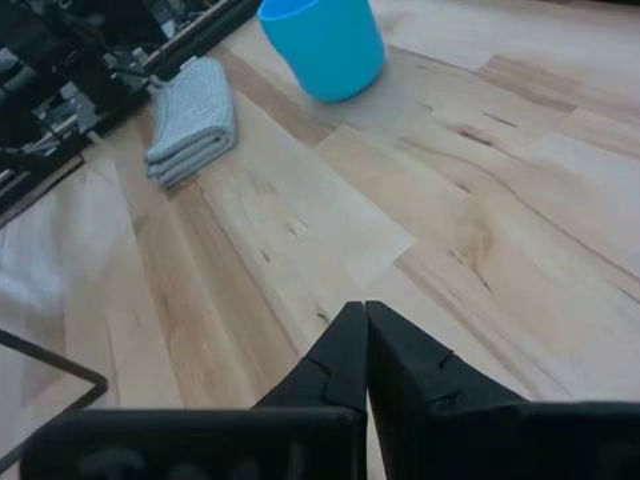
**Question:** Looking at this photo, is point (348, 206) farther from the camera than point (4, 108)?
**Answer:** No

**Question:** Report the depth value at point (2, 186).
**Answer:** It's about 62.6 centimetres away.

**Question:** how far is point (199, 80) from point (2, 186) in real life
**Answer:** Approximately 35.6 centimetres.

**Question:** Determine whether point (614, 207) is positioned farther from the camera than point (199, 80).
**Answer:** No

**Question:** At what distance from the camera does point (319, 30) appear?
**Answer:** 33.4 centimetres.

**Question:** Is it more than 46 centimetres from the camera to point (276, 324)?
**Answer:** No

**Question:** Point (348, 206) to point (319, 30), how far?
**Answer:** Looks like 14.2 centimetres.

